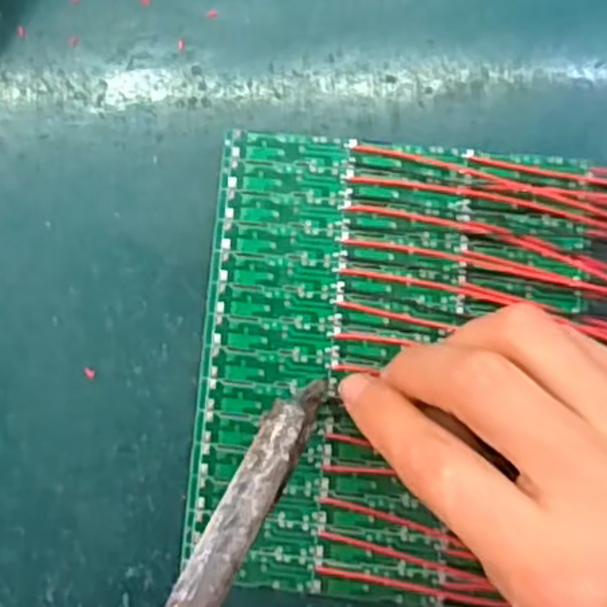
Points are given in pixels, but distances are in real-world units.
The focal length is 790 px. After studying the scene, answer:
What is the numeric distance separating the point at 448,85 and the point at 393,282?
7.6 cm

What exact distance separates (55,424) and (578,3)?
243 millimetres

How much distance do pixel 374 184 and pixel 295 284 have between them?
0.04 m

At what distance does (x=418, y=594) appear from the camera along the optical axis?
277 mm

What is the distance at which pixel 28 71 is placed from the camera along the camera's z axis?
27.9 cm

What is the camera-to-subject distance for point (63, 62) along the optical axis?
27.9cm

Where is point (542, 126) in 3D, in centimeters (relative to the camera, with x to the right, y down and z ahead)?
(8.5, -6.5, 28.8)

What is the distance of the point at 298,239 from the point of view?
10.75 inches

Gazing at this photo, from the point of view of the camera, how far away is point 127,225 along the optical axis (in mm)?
282

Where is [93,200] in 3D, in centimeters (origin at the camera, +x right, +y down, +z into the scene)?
(-7.7, -3.8, 28.2)

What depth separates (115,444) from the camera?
285 millimetres

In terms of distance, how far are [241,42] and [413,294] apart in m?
0.11

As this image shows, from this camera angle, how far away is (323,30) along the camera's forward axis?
11.21 inches

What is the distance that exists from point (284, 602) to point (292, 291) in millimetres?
106

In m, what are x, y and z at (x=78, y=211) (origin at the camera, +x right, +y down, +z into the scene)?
(-0.083, -0.034, 0.281)

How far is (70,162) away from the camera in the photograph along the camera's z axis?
280 millimetres

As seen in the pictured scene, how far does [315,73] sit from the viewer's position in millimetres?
284

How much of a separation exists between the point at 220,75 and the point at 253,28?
0.85 inches
